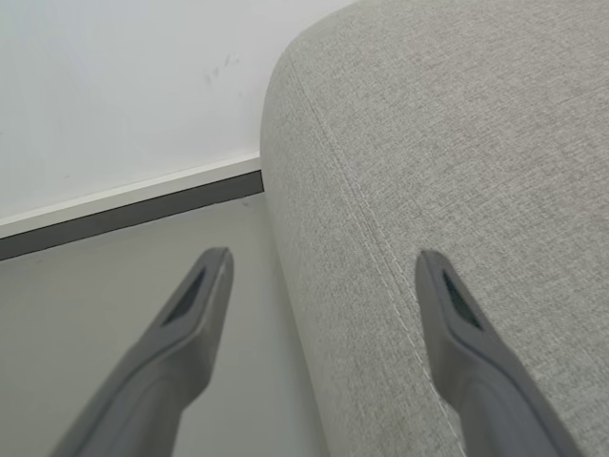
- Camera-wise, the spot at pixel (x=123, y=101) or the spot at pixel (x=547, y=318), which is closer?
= spot at pixel (x=547, y=318)
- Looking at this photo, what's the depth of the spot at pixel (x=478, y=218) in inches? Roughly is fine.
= 7
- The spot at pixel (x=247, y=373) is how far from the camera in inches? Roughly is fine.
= 21
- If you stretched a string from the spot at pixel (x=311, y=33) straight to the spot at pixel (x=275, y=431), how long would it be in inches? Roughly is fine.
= 15
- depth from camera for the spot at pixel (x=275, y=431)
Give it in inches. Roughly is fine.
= 18
